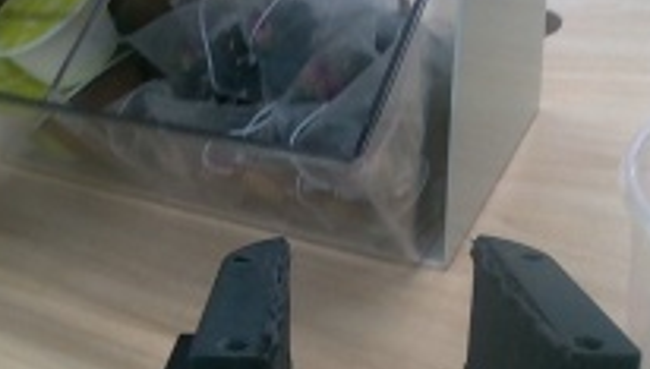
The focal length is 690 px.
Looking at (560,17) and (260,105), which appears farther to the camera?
(560,17)

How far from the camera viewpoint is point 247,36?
0.277 meters

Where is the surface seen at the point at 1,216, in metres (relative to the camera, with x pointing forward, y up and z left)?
(0.334, -0.016, 0.158)

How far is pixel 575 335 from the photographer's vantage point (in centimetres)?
7.3

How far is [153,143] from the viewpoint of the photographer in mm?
258

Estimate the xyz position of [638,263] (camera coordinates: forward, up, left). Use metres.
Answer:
(0.142, -0.017, -0.066)

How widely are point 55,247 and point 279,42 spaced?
0.447 ft

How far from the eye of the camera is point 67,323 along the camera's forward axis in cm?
26.4

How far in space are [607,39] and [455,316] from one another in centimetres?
22.4

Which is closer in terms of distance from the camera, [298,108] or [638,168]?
[638,168]

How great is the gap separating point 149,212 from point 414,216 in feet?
0.445

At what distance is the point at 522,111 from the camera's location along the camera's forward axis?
31.0 cm

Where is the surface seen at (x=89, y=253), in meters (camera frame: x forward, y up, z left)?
(0.298, -0.031, 0.103)

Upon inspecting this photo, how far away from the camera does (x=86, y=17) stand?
27.0 cm

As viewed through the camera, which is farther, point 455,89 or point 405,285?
point 405,285

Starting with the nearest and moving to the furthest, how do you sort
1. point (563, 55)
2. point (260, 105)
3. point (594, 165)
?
point (260, 105), point (594, 165), point (563, 55)

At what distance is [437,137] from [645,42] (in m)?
0.206

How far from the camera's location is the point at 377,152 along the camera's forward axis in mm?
202

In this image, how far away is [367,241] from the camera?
254mm

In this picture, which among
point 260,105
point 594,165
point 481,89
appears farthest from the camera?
point 594,165

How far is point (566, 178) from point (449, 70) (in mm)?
92

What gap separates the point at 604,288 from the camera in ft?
0.779

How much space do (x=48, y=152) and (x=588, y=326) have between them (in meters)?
0.302
